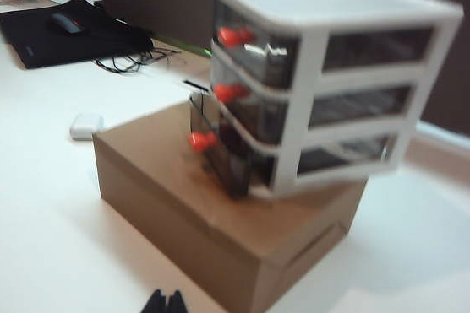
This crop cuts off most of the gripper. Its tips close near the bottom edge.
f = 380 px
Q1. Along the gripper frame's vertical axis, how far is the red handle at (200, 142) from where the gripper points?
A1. down: 3.7 inches

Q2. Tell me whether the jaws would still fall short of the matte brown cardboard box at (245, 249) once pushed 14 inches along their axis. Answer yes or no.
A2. no

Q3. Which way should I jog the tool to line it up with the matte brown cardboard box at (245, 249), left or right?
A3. right

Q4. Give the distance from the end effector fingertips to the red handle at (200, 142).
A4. about 10.6 inches

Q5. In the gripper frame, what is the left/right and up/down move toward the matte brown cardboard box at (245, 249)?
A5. right: 1.5 inches, down: 5.2 inches

